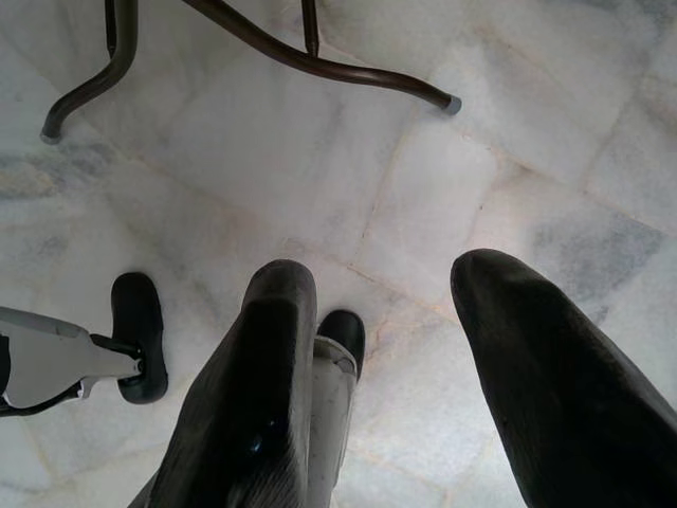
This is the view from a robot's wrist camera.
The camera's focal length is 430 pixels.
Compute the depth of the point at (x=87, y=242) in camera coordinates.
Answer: roughly 66.8 cm
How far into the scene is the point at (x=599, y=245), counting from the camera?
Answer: roughly 62.6 cm
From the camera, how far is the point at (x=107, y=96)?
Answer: roughly 67.5 cm
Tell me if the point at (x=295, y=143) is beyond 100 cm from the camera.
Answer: no
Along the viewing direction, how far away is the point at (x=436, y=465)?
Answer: roughly 62.1 cm
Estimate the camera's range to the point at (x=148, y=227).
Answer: roughly 66.2 cm
